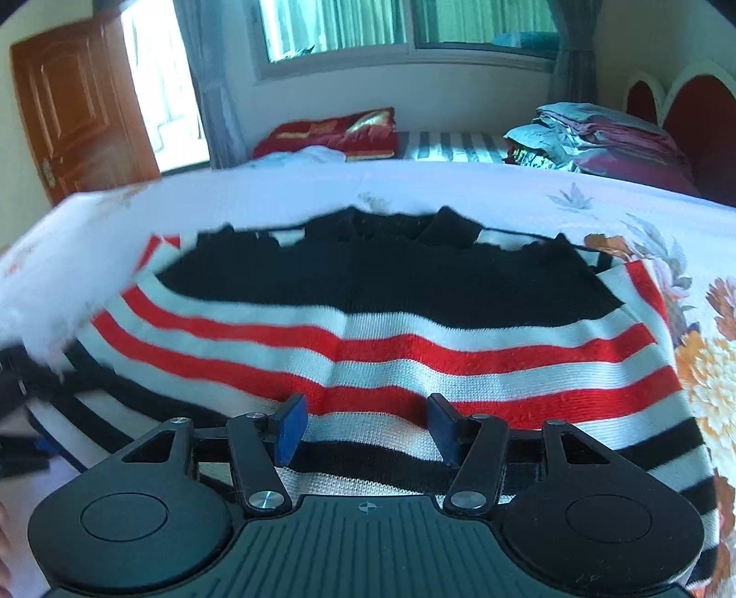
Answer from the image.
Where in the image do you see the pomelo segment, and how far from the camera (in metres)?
There isn't a pomelo segment in this view.

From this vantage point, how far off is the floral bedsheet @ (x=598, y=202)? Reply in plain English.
In camera coordinates, the floral bedsheet @ (x=598, y=202) has a depth of 0.332 m.

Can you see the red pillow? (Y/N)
Y.

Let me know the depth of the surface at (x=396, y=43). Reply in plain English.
In camera coordinates, the surface at (x=396, y=43) has a depth of 1.406 m.

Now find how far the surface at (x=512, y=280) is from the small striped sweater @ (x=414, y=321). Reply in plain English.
Taking depth into account, the small striped sweater @ (x=414, y=321) and the surface at (x=512, y=280) are 0.084 m apart.

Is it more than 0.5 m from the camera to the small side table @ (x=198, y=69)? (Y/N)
The camera can't see the small side table from here.

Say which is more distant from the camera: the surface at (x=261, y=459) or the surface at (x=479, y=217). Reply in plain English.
In this photo, of the surface at (x=261, y=459) and the surface at (x=479, y=217), the more distant one is the surface at (x=479, y=217).

